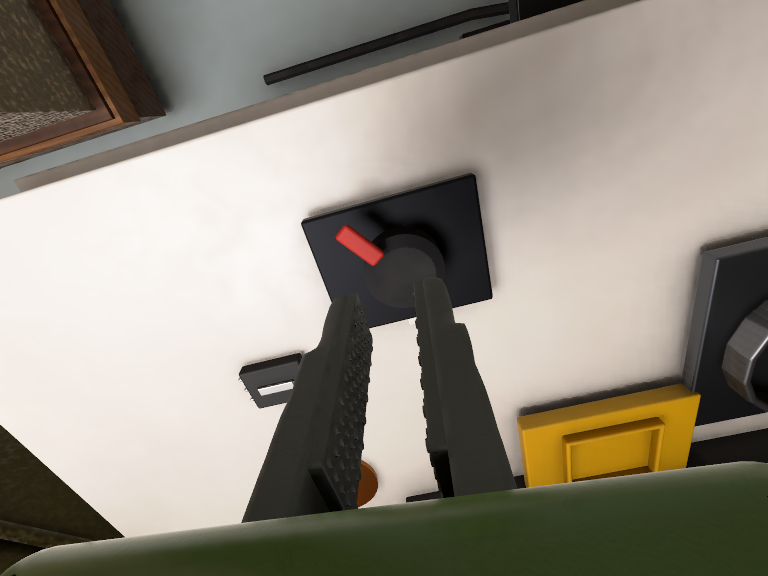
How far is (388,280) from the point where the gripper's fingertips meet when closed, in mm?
50

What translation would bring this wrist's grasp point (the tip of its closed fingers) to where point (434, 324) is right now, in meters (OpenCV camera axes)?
(0.010, 0.008, -0.049)

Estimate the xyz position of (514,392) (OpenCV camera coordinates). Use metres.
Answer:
(0.103, 0.082, 0.278)

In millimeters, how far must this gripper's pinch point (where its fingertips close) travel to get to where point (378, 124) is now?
97

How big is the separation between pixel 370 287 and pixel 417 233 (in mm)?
40

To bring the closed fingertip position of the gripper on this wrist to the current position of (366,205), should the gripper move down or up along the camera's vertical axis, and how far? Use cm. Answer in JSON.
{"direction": "up", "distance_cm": 4.7}

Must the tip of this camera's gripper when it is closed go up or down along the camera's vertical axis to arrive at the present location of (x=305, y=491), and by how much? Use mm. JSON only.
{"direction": "down", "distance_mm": 36}

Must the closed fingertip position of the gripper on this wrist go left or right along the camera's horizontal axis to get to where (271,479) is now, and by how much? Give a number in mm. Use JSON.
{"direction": "left", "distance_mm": 25}

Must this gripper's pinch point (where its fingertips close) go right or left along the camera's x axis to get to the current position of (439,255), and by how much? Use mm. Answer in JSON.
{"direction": "right", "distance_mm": 27}

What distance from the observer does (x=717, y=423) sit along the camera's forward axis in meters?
0.301

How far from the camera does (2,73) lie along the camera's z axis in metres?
0.511

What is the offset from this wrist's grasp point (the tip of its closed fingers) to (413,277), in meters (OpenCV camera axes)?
(0.013, -0.008, 0.049)

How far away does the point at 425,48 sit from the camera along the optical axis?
0.845m

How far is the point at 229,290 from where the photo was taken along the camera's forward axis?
0.229 m

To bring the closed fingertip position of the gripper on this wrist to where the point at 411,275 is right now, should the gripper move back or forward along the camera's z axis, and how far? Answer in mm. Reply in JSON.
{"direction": "forward", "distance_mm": 49}

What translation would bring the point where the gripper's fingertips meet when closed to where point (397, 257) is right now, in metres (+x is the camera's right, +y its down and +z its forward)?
(0.004, -0.018, 0.043)

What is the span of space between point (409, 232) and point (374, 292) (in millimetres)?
39

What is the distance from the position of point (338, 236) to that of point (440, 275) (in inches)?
2.40

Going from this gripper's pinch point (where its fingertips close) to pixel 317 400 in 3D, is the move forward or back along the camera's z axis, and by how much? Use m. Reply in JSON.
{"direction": "back", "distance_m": 0.064}

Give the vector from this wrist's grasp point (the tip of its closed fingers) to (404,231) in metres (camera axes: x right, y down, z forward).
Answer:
(0.008, -0.033, 0.046)
